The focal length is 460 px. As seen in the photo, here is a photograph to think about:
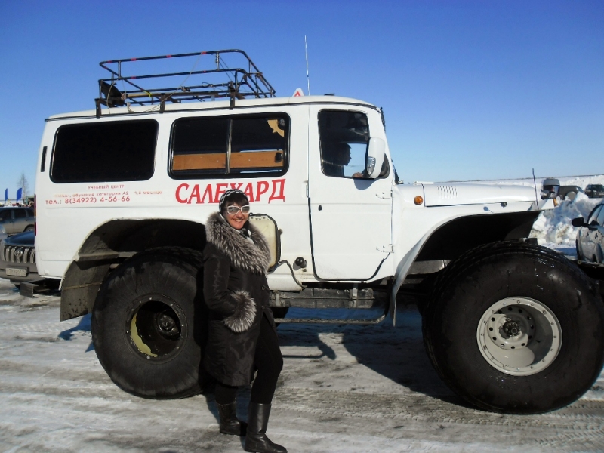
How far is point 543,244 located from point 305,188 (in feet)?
43.2

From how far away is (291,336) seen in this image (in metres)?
6.07

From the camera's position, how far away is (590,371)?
346 cm

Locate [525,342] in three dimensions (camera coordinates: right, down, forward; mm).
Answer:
(1793, 931, 3699)

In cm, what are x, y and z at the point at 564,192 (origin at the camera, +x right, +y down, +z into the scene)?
(1629, -213, 2859)

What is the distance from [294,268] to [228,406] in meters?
1.31

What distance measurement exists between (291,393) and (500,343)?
1.86m

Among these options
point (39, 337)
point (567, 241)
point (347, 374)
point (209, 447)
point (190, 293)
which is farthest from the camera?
point (567, 241)

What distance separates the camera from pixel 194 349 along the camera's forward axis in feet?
13.0

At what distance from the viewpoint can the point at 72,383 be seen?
450 cm

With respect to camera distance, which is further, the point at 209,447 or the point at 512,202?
the point at 512,202

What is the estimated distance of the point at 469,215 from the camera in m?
3.96

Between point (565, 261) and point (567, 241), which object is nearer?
point (565, 261)

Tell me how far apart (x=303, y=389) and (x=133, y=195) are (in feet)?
7.88

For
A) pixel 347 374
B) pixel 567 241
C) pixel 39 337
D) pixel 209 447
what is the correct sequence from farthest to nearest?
pixel 567 241 → pixel 39 337 → pixel 347 374 → pixel 209 447

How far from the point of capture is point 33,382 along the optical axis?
455cm

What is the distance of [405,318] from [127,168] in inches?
174

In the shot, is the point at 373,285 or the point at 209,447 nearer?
the point at 209,447

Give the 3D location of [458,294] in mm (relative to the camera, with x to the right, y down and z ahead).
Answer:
(1243, 542, 3654)

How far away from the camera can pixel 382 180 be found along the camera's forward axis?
4.09 m

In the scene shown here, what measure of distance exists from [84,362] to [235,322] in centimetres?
297

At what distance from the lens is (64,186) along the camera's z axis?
441 centimetres

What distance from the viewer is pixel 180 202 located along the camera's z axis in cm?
423
